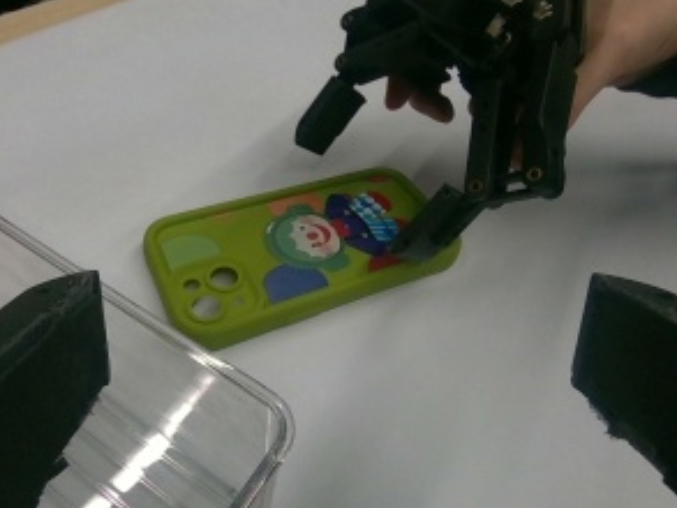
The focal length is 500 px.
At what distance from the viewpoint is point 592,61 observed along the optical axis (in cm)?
22.7

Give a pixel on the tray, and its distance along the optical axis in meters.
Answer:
(188, 407), 0.190 meters

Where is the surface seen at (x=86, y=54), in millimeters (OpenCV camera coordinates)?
(-196, -156, 372)

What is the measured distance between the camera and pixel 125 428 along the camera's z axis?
7.08 inches

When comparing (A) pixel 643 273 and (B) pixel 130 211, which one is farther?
(A) pixel 643 273

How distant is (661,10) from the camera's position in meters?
0.240

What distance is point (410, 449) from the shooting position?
19.5 centimetres

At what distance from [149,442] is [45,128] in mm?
224

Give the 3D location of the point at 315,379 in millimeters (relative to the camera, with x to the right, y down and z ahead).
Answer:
(-10, 53, 208)

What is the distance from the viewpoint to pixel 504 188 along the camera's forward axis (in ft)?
0.672

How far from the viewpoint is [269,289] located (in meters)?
0.224

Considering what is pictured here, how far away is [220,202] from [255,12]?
0.919 feet

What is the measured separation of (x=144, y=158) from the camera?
29.3cm

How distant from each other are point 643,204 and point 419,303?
0.619ft

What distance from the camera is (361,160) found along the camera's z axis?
323 millimetres

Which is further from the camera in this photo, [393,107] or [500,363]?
[393,107]

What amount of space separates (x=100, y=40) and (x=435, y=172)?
0.290 meters

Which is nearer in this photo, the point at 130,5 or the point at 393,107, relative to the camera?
the point at 393,107
